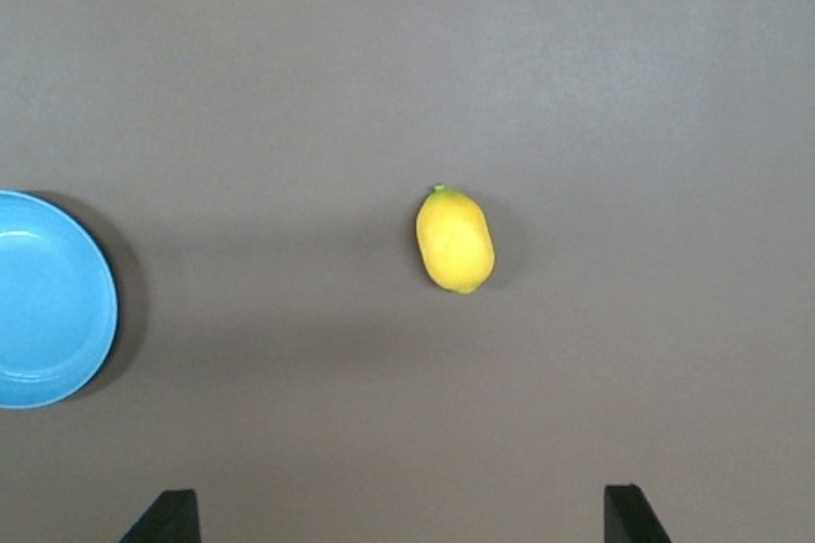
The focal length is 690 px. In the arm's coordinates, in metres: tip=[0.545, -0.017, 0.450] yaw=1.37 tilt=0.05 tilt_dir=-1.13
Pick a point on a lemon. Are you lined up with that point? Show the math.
Lemon: at (454, 241)
Spot straight below the gripper: (450, 248)
Error right in the picture ≈ 0.004 m
Error up in the picture ≈ 0.007 m
Picture right, in the arm's axes = (cos(yaw), sin(yaw)) = (cos(1.37), sin(1.37)) = (0.199, 0.980)
Picture up, in the arm's axes = (-sin(yaw), cos(yaw)) = (-0.980, 0.199)
Move = error right × picture right + error up × picture up = 0.004 × (0.199, 0.980) + 0.007 × (-0.980, 0.199) = (-0.006, 0.005) m
New position = tip + move = (0.545, -0.017) + (-0.006, 0.005) = (0.539, -0.012) m
Length of the move = √((-0.006)² + 0.005²) = 0.008 m
Lined up (within 0.02 m)? 0.008 < 0.02, so yes
